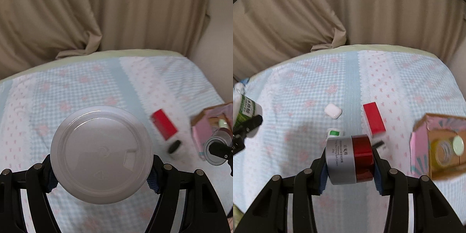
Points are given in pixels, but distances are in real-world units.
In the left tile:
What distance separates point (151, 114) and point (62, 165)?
0.411 meters

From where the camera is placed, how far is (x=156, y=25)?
591mm

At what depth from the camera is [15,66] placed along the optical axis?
0.514 metres

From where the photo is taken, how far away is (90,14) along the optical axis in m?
0.421

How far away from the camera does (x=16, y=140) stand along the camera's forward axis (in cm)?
31.9

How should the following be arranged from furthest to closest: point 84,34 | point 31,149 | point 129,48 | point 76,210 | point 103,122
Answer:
point 129,48
point 84,34
point 31,149
point 76,210
point 103,122

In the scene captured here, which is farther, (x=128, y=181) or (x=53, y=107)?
(x=53, y=107)

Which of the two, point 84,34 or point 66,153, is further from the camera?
point 84,34

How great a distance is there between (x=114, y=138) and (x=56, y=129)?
0.349m

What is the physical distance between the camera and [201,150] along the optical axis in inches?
14.40

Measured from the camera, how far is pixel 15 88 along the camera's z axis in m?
0.434

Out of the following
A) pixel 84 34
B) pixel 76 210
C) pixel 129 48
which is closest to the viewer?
pixel 76 210

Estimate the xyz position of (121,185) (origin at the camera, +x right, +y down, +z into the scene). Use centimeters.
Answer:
(0.5, 4.9, 7.5)

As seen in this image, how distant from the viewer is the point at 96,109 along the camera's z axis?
101 millimetres

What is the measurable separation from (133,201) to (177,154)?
21.5 centimetres

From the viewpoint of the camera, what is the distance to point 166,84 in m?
0.542

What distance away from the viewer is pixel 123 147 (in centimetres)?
8.9

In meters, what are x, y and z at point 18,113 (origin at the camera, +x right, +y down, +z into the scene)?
(-0.412, -0.011, 0.379)

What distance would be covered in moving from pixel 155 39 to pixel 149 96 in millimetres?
524

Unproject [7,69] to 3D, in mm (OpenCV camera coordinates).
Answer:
(-715, -312, 501)

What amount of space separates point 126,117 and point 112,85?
42.4cm

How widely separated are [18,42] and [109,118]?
0.781 m

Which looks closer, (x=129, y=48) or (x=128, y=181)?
(x=128, y=181)
